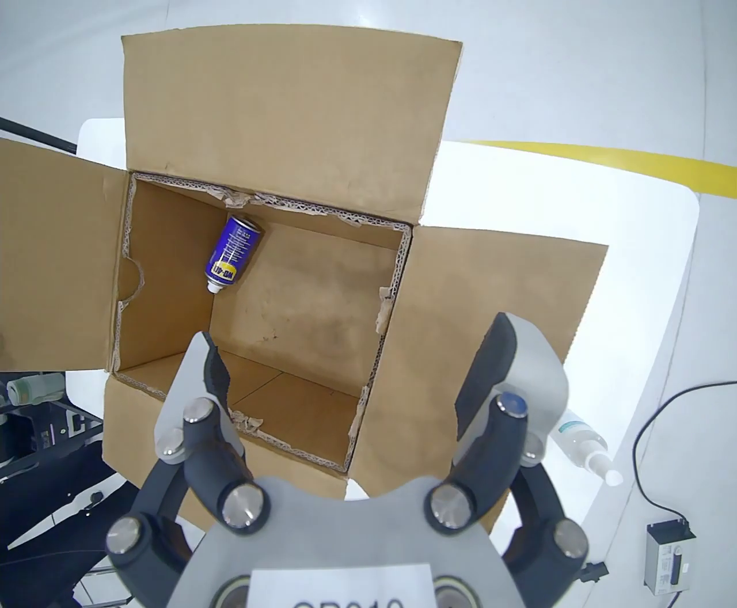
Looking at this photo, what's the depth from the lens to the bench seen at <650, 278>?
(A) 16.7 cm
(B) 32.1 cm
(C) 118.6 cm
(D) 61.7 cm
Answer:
(B) 32.1 cm
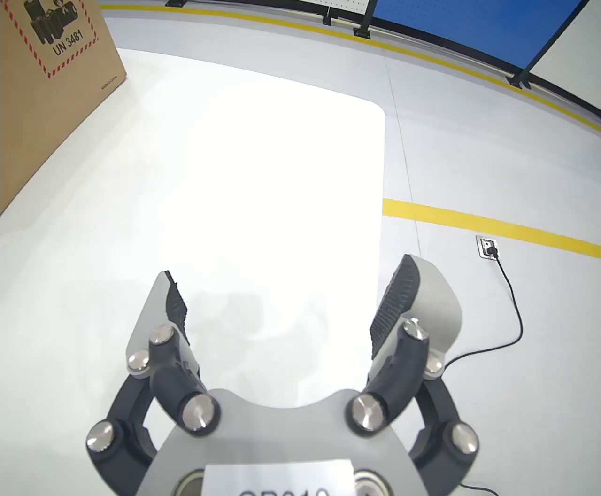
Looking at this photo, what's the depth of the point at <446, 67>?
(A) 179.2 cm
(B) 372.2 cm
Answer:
(A) 179.2 cm
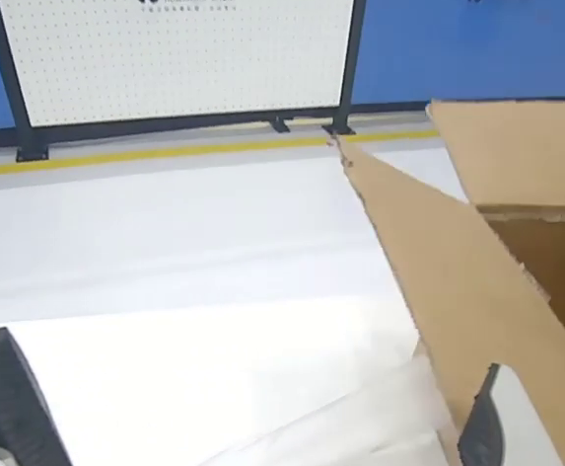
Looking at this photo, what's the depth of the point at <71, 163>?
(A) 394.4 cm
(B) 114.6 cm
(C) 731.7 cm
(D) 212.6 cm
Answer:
(D) 212.6 cm
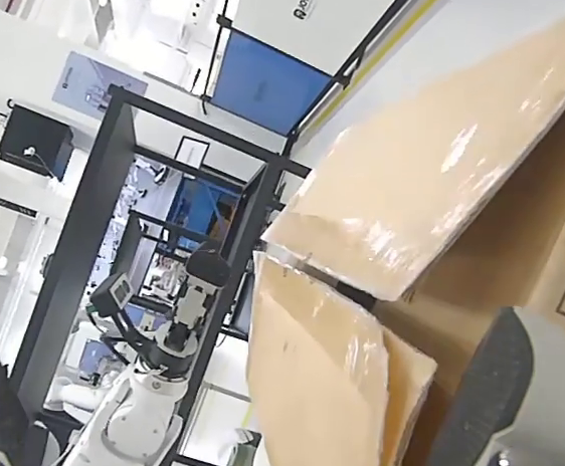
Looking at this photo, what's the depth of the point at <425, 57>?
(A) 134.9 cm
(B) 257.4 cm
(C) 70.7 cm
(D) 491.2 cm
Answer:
(B) 257.4 cm
